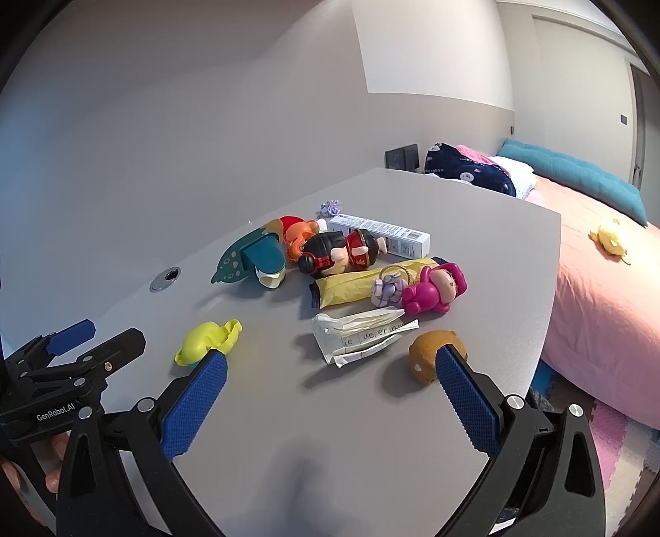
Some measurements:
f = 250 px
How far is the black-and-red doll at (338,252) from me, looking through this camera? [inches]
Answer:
10 inches
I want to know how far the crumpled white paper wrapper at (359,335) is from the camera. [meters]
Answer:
0.20 meters
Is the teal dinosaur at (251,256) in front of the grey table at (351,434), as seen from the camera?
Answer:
No
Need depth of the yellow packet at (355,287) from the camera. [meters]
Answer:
0.25 meters
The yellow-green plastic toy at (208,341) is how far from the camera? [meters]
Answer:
0.21 meters
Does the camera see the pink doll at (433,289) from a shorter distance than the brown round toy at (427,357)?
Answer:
No
